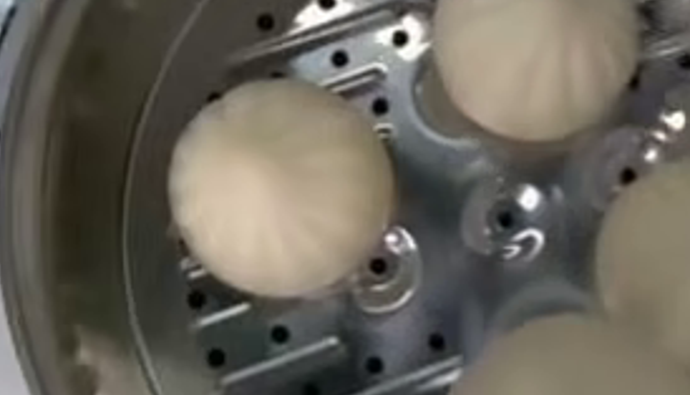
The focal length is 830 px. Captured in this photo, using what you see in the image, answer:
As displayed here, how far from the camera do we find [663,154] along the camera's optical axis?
0.302 meters

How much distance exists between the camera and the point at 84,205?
0.304 m

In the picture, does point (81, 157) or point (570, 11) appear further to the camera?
point (81, 157)

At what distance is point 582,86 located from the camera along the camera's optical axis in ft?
0.917

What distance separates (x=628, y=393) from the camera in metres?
0.202

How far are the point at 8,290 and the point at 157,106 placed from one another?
100 millimetres

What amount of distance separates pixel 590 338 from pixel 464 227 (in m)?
0.105

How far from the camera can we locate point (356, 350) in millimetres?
314

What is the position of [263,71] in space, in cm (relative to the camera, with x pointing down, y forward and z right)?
(-4.8, 33.9, -2.9)

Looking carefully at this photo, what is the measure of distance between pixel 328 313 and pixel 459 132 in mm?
85

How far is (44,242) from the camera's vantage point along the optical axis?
274mm

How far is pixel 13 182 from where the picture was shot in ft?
0.897

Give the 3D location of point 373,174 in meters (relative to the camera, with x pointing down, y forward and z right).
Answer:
(-0.007, 0.287, 0.011)

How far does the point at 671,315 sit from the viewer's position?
0.841 feet

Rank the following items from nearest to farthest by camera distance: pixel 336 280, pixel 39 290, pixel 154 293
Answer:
pixel 39 290
pixel 336 280
pixel 154 293

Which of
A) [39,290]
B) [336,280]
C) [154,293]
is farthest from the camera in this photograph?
[154,293]

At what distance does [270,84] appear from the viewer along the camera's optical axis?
0.297m

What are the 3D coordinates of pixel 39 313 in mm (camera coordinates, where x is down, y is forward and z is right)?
(34, 261, -86)

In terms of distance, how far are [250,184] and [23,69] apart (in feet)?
0.238

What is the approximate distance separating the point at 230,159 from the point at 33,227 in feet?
0.197

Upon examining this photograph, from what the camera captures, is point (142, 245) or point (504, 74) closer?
point (504, 74)

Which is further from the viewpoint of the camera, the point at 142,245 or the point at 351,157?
the point at 142,245

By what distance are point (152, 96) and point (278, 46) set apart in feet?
0.165
